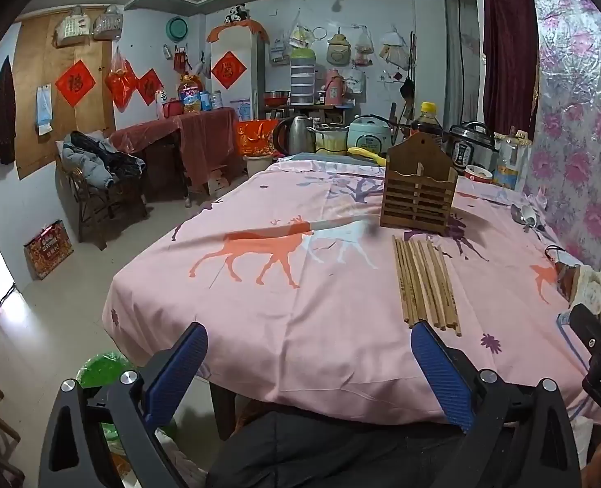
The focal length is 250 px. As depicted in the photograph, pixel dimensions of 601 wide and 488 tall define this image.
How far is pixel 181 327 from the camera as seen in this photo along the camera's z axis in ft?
0.960

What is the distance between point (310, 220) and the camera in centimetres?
51.7

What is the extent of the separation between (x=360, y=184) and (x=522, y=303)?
0.545 meters

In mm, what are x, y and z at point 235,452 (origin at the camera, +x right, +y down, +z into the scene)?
(-75, 228, 199)

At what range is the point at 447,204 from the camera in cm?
43.5

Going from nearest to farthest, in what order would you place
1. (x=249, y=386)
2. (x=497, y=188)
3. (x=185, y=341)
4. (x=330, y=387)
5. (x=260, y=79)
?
(x=185, y=341) < (x=330, y=387) < (x=249, y=386) < (x=497, y=188) < (x=260, y=79)

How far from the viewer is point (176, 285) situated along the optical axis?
1.127 ft

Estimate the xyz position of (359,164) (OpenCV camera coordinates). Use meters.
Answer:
(0.222, -0.305, 0.911)

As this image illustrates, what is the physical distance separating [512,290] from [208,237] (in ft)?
1.812

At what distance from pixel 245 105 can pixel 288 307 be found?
2.590 meters

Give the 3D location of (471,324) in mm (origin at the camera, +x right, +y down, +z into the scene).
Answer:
(226, 105, 264)

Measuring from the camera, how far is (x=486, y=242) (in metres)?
0.434

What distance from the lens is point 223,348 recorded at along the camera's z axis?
0.266 m

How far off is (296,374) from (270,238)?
0.269m

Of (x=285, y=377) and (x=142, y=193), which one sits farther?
(x=142, y=193)

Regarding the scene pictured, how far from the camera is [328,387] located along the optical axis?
230 millimetres

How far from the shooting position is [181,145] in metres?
1.557

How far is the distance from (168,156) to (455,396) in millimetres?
2778

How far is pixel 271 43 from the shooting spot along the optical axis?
214.1 cm

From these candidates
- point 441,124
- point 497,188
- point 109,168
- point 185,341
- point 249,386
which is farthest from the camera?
point 441,124

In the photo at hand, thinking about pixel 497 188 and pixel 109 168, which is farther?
pixel 109 168

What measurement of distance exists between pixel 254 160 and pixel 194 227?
1.827 meters

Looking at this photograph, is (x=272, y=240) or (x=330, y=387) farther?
(x=272, y=240)
